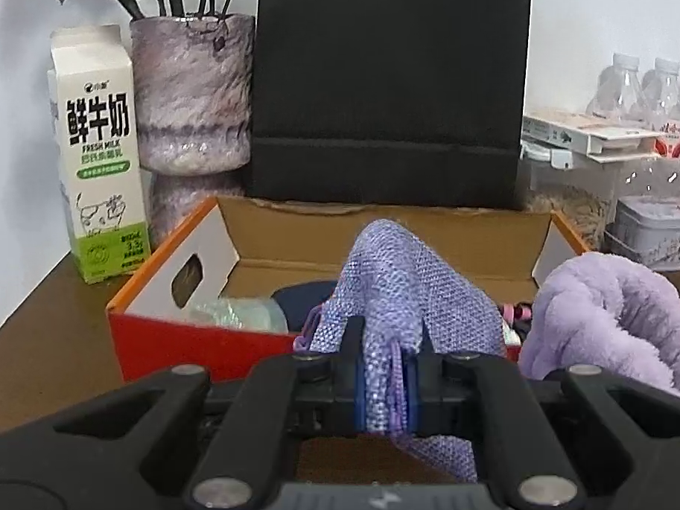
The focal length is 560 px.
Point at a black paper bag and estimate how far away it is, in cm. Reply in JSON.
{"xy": [390, 69], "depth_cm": 49.7}
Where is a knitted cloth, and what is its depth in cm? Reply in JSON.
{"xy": [405, 287], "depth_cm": 14.1}
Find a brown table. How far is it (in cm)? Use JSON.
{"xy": [18, 354], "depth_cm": 34.8}
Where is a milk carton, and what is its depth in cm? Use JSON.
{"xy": [100, 151], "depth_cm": 44.5}
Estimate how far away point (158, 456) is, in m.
0.067
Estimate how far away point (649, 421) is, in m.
0.078
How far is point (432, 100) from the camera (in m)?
0.505
